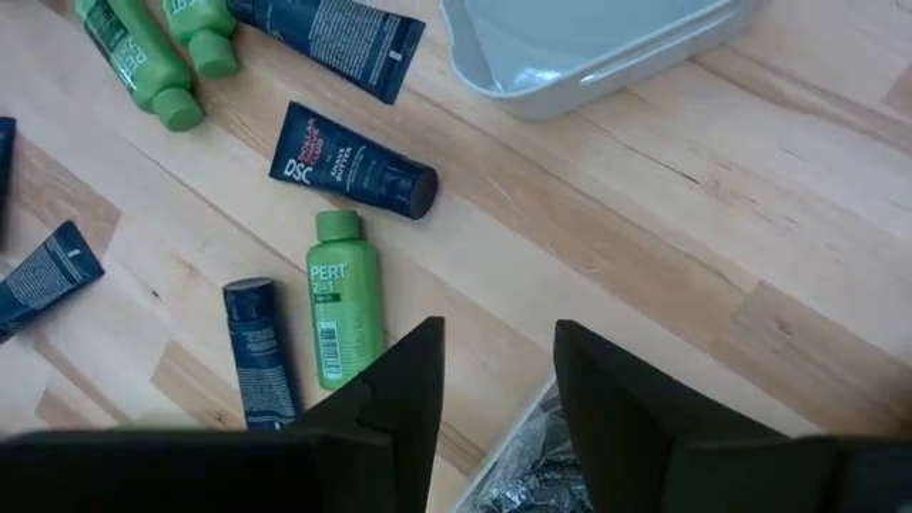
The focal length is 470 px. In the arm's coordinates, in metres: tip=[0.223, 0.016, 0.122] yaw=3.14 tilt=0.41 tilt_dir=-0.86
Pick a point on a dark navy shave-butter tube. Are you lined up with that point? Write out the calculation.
Dark navy shave-butter tube: pixel (328, 158)
Where the gripper would land: (552, 284)
Gap right in the image ≈ -0.118 m
Gap up in the image ≈ 0.067 m
Image right, in the arm's axes = (cos(yaw), sin(yaw)) = (cos(3.14), sin(3.14)) = (-1.000, 0.002)
Image up, in the arm's axes = (-sin(yaw), cos(yaw)) = (-0.002, -1.000)
Move = gap right · image right + gap up · image up = -0.118 · (-1.000, 0.002) + 0.067 · (-0.002, -1.000) = (0.118, -0.067) m
Goal = tip + move = (0.223, 0.016) + (0.118, -0.067) = (0.341, -0.051) m
Length of the move = √(0.118² + (-0.067)²) = 0.136 m
Lined up (within 0.02 m)? 0.136 ≥ 0.02, so no
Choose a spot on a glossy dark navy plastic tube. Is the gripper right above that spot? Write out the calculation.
Glossy dark navy plastic tube: pixel (61, 268)
Where the gripper would land: (552, 284)
Gap right in the image ≈ -0.330 m
Gap up in the image ≈ 0.002 m
Image right, in the arm's axes = (cos(yaw), sin(yaw)) = (cos(3.14), sin(3.14)) = (-1.000, 0.002)
Image up, in the arm's axes = (-sin(yaw), cos(yaw)) = (-0.002, -1.000)
Move = gap right · image right + gap up · image up = -0.330 · (-1.000, 0.002) + 0.002 · (-0.002, -1.000) = (0.330, -0.003) m
Goal = tip + move = (0.223, 0.016) + (0.330, -0.003) = (0.553, 0.013) m
Length of the move = √(0.330² + (-0.003)²) = 0.330 m
Lined up (within 0.02 m)? 0.330 ≥ 0.02, so no
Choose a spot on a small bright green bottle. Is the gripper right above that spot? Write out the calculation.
Small bright green bottle: pixel (197, 23)
Where the gripper would land: (552, 284)
Gap right in the image ≈ -0.194 m
Gap up in the image ≈ 0.144 m
Image right, in the arm's axes = (cos(yaw), sin(yaw)) = (cos(3.14), sin(3.14)) = (-1.000, 0.002)
Image up, in the arm's axes = (-sin(yaw), cos(yaw)) = (-0.002, -1.000)
Move = gap right · image right + gap up · image up = -0.194 · (-1.000, 0.002) + 0.144 · (-0.002, -1.000) = (0.194, -0.144) m
Goal = tip + move = (0.223, 0.016) + (0.194, -0.144) = (0.417, -0.128) m
Length of the move = √(0.194² + (-0.144)²) = 0.242 m
Lined up (within 0.02 m)? 0.242 ≥ 0.02, so no
